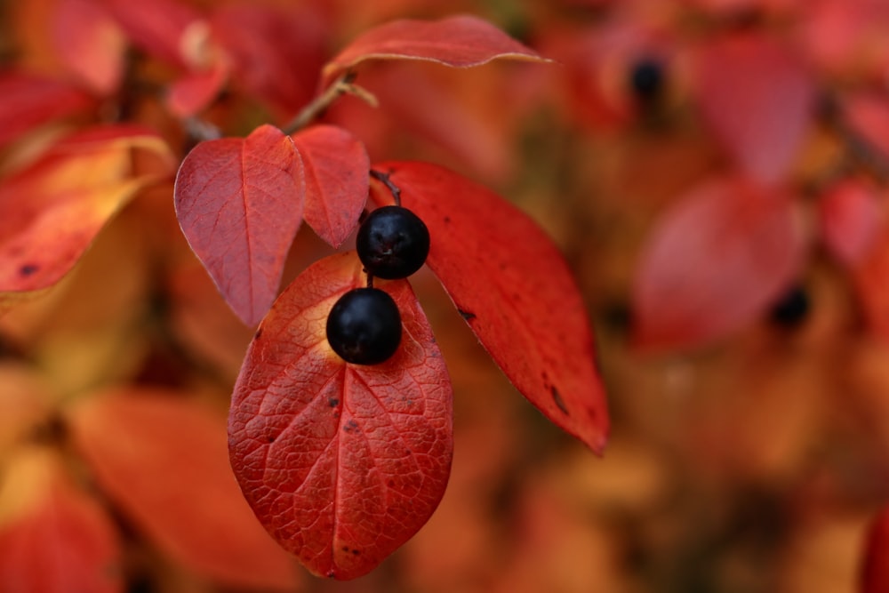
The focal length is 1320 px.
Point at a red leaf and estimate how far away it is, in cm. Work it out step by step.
Position in the image: (340, 428)
Edges: (327, 260), (351, 577)
Span in the image = sqrt((351 - 327)^2 + (577 - 260)^2) = 318 px
Actual span ≈ 3.5 cm
Depth = focal length * actual span / span in the image = 1320 * 3.5 / 318 = 14.5 cm
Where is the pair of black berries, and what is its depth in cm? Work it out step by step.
Position in the image: (370, 304)
Edges: (352, 363), (404, 208)
Span in the image = sqrt((404 - 352)^2 + (363 - 208)^2) = 163 px
Actual span ≈ 1.8 cm
Depth = focal length * actual span / span in the image = 1320 * 1.8 / 163 = 14.6 cm
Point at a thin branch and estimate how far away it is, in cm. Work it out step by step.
Position in the image: (328, 100)
Edges: (283, 128), (357, 85)
Span in the image = sqrt((357 - 283)^2 + (128 - 85)^2) = 86 px
Actual span ≈ 1.1 cm
Depth = focal length * actual span / span in the image = 1320 * 1.1 / 86 = 16.9 cm
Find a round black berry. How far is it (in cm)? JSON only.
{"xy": [364, 326], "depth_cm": 14.3}
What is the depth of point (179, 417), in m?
0.22
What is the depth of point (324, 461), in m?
0.15
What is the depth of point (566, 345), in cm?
16.6
